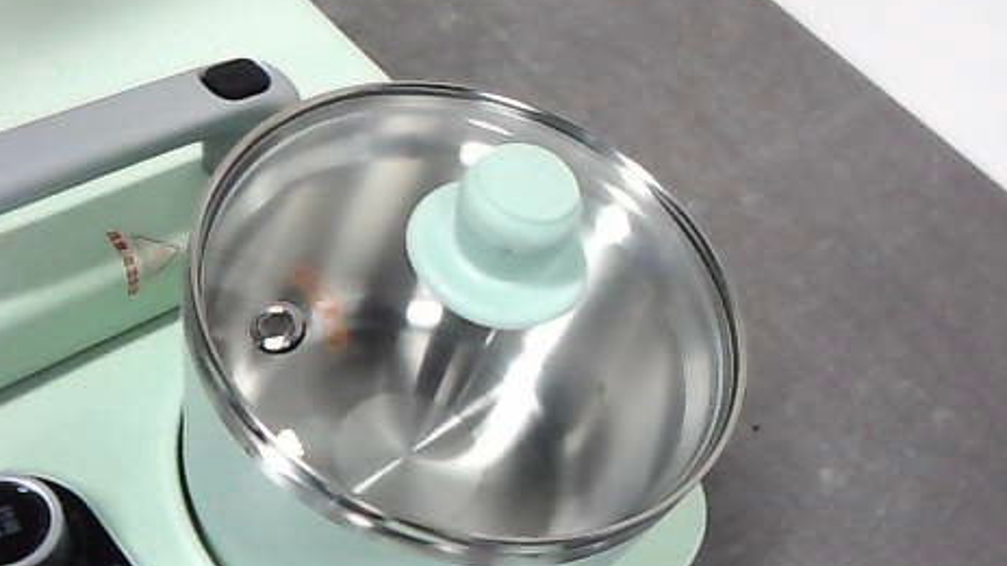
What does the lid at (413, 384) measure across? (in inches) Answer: 6.1 in.
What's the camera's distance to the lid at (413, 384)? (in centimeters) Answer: 33.6 cm.
